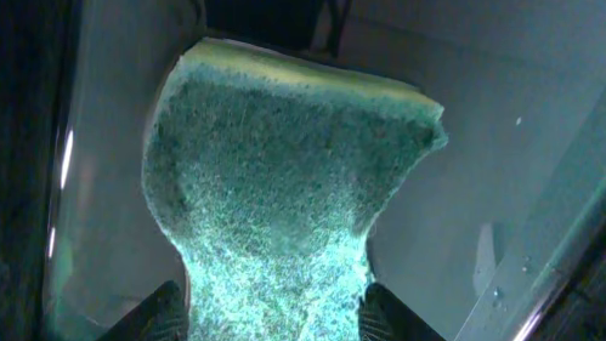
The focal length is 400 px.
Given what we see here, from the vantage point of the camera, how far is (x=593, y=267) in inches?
5.46

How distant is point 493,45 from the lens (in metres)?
0.115

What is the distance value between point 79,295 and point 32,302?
1.4 centimetres

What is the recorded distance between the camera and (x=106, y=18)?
10.0cm

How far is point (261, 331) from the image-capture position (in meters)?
0.111

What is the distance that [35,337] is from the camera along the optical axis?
13.2 cm

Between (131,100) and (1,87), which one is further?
(131,100)

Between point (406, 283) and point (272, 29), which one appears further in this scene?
point (406, 283)

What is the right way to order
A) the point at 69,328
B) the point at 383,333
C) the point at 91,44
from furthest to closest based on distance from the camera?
the point at 69,328, the point at 91,44, the point at 383,333

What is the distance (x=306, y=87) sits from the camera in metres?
0.087

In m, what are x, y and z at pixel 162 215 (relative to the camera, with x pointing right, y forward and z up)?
(-0.035, 0.097, -0.011)

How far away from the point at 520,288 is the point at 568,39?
0.088 m

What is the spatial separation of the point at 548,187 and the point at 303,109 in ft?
0.313

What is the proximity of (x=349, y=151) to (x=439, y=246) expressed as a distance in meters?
0.068

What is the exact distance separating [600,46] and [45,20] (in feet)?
0.490

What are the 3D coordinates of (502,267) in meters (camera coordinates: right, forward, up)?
(0.071, 0.147, -0.035)

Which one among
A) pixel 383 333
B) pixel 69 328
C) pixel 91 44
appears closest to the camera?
pixel 383 333

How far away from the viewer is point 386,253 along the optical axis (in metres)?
0.140

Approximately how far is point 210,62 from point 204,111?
0.011 m

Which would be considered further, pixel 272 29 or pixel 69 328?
pixel 69 328

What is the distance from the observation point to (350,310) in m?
0.112

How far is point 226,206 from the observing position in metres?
0.095

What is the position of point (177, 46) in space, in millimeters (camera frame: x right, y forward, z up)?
(-34, 105, 34)
